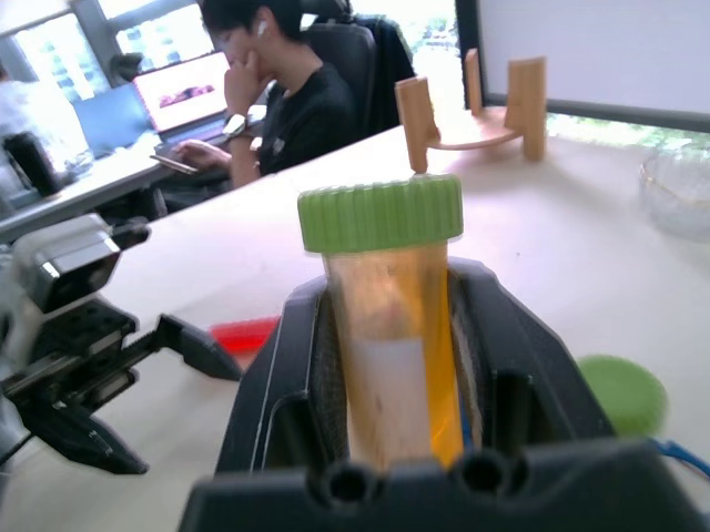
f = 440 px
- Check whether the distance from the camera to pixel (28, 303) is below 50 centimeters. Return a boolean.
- True
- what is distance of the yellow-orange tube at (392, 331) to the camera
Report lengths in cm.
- 8.6 centimeters.
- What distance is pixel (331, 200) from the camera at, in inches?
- 3.2 inches.
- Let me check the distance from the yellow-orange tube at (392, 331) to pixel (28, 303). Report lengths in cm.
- 24.6 centimeters.
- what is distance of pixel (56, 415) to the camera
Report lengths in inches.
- 9.0 inches.
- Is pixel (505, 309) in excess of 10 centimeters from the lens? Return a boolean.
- False
